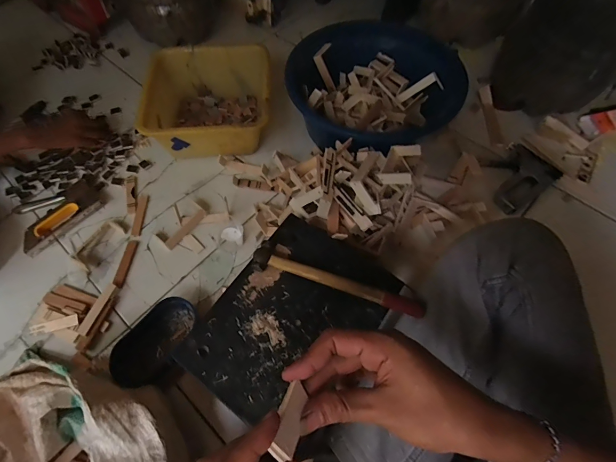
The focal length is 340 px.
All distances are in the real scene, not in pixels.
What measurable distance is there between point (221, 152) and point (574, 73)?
71.0 centimetres

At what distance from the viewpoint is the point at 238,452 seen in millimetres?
212

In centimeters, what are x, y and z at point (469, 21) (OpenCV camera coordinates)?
(37.5, -49.5, 86.1)

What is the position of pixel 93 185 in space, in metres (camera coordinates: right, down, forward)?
(-0.469, -0.098, 0.706)

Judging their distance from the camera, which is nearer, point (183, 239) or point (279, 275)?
point (279, 275)

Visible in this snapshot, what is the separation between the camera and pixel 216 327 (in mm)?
465

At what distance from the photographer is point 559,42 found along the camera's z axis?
26.54 inches

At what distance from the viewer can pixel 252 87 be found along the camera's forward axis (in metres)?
0.834

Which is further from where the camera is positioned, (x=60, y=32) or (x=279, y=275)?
(x=60, y=32)

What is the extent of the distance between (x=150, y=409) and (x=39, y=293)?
0.355m

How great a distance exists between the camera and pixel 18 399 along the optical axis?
1.384 ft

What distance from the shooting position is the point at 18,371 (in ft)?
1.407

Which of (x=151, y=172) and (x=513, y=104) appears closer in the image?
(x=151, y=172)

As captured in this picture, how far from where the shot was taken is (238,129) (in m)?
0.673

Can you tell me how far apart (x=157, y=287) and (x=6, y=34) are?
40.86 inches

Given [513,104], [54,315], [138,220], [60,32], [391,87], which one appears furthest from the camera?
[60,32]

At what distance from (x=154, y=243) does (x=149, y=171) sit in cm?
18.1

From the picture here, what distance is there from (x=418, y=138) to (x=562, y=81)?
0.281 metres

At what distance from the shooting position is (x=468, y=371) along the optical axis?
1.388 feet

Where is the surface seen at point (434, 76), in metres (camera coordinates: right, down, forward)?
(0.257, -0.321, 0.748)

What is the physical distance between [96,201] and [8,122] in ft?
1.072

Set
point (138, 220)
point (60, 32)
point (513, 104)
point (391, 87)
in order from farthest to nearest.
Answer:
point (60, 32) → point (513, 104) → point (391, 87) → point (138, 220)

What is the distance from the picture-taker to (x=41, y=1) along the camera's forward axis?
960 millimetres
